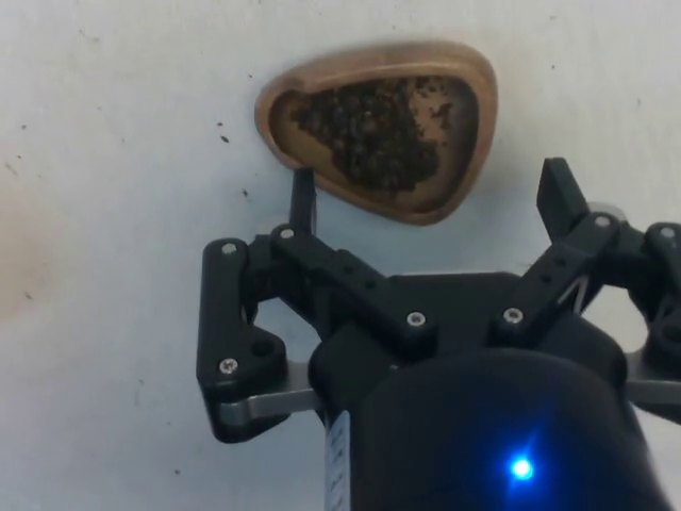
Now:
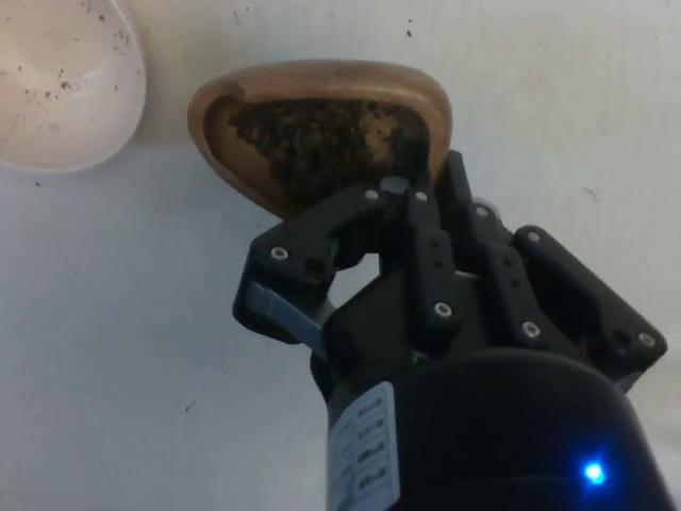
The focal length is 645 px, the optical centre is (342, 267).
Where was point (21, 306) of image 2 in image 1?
out of view
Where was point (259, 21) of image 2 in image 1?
[35, 166]
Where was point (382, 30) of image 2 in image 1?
[186, 140]
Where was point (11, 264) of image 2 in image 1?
out of view
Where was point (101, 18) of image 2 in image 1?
out of view
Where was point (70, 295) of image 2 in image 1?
out of view
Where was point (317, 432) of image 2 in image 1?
out of view
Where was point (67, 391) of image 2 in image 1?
out of view
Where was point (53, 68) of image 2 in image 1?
out of view
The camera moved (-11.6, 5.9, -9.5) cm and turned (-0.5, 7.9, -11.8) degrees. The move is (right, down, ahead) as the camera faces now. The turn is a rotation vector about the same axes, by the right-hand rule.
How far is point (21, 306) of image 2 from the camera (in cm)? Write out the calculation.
Same point in image 1: out of view, so can't triangulate
Depth ~ 48.3 cm
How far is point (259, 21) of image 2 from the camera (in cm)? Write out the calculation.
Same point in image 1: (35, 166)
Lens distortion: small
With the camera's turn undone = (35, 166) rotated by (0.5, -7.9, 11.8) degrees = (-52, 77)
Shift in x = -52 - 259 = -311 px
Pixels from centre = -52 - 342 = -394 px
Depth = (focal length * move right - pixels from centre * move ahead) / shift = (645 * (-11.6) - (-394) * (-9.5)) / (-311) = (-7482 - 3743) / (-311) = -11225 / (-311) = 36.1 cm
